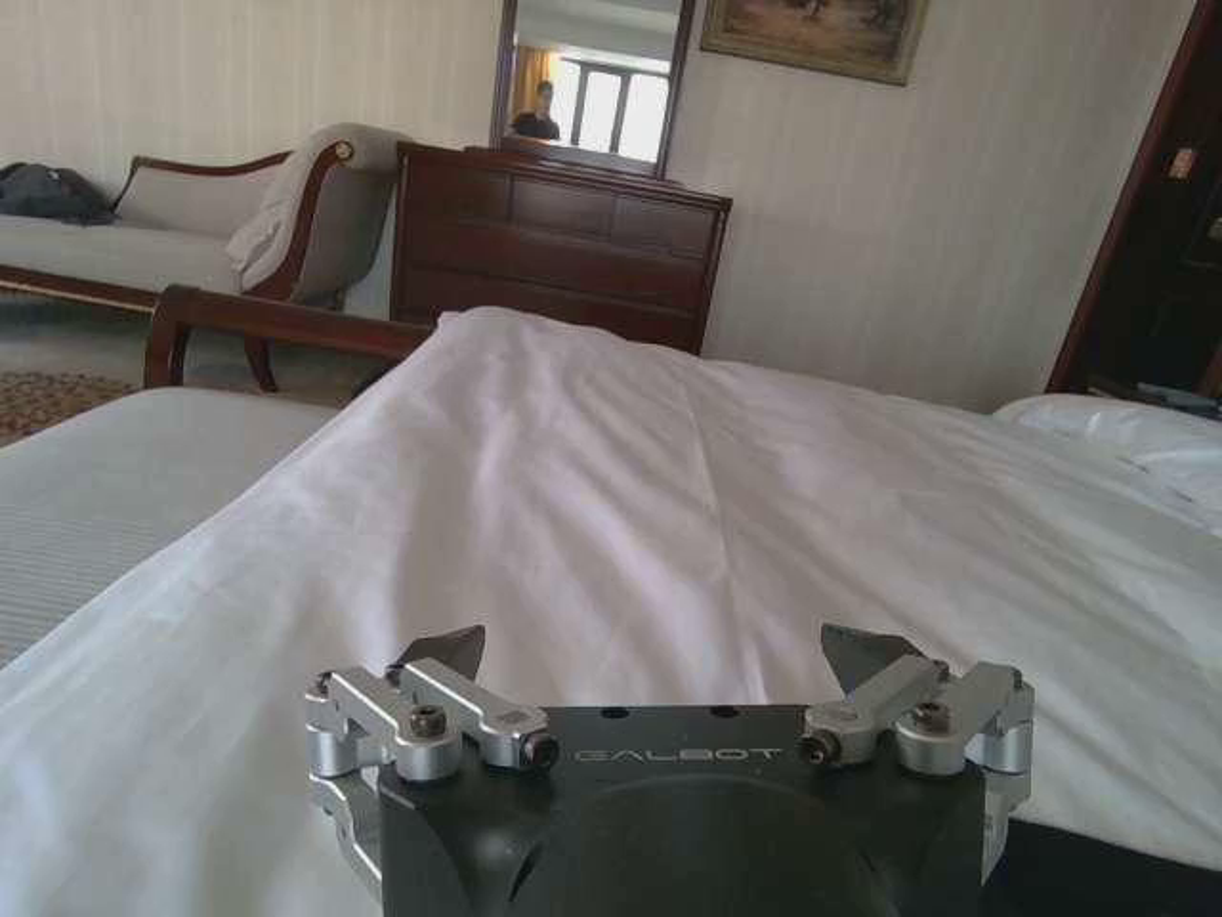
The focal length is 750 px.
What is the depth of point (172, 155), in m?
3.04
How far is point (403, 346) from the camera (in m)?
1.26
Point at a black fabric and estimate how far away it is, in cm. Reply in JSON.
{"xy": [35, 190], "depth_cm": 276.7}
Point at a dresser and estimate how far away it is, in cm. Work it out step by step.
Location: (558, 239)
Edge pixels: (396, 230), (717, 264)
Apparent size = √((717 − 396)² + (264 − 230)²) = 323 px
Physical size ≈ 114.9 cm
Depth = focal length × physical size / apparent size = 750 × 114.9 / 323 = 266.8 cm
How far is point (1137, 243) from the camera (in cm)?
289.2
